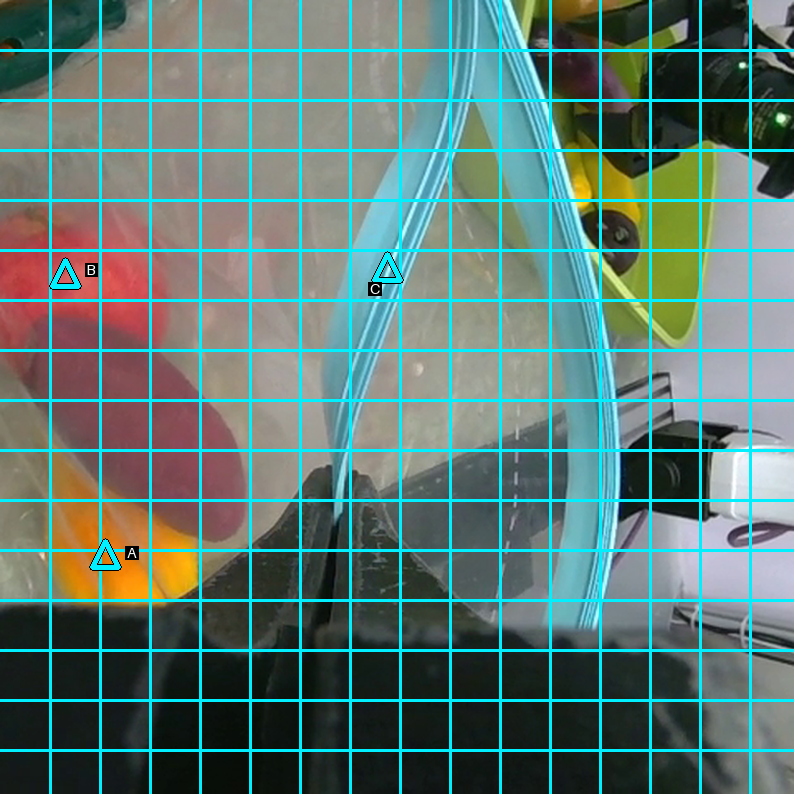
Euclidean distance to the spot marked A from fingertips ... 18.2 centimeters
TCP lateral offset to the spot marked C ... right: 0.8 centimeters
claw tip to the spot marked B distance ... 17.7 centimeters
